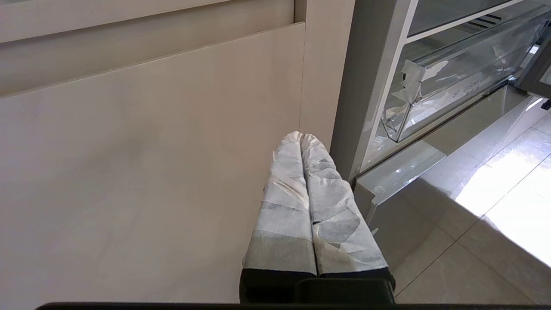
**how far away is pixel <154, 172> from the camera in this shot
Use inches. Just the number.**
11.1

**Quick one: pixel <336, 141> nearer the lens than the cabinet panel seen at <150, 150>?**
No

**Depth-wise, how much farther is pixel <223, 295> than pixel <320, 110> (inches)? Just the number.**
5.9

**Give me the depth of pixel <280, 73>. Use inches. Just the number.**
11.9

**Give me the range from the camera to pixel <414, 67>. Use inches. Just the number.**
16.5

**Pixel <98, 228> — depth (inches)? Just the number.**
11.1

